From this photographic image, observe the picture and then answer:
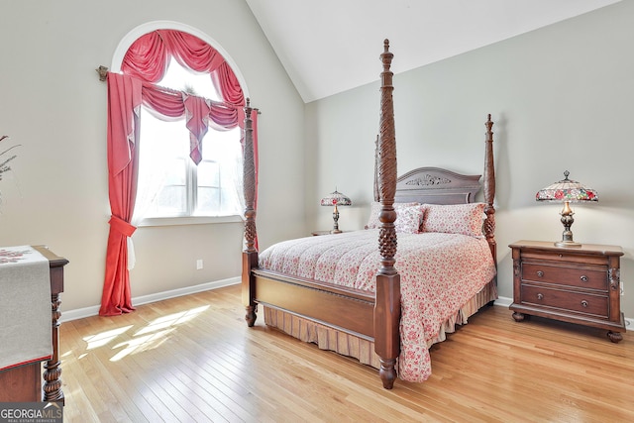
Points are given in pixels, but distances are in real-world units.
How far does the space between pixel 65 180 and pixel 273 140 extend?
2.63 m

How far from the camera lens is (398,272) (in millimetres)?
1901

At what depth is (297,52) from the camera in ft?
15.4

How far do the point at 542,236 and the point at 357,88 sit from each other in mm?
3022

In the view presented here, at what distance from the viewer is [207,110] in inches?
155

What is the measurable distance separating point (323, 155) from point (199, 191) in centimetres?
201

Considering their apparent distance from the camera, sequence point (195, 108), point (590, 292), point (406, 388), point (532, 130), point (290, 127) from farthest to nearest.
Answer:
1. point (290, 127)
2. point (195, 108)
3. point (532, 130)
4. point (590, 292)
5. point (406, 388)

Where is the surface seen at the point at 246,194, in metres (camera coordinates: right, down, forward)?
(-0.63, -0.15, 2.81)

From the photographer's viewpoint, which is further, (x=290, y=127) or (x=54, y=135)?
(x=290, y=127)

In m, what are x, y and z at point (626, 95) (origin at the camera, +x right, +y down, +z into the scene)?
(2.66, -0.99, 2.73)

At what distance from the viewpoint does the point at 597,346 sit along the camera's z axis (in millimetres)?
2385

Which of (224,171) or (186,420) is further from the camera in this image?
(224,171)

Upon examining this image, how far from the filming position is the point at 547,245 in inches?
110

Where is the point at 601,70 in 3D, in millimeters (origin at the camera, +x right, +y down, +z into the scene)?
(2540, -1254, 2836)

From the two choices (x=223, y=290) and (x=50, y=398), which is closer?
(x=50, y=398)

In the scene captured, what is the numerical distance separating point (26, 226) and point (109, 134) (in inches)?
43.2

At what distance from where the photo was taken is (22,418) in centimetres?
127

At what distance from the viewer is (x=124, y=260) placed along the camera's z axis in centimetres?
327

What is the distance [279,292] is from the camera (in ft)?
8.43

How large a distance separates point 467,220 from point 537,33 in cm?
200

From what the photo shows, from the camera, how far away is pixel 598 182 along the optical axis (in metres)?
2.85

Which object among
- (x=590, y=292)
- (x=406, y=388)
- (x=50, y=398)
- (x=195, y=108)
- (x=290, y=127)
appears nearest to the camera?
(x=50, y=398)

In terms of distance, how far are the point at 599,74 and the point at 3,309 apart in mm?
4392
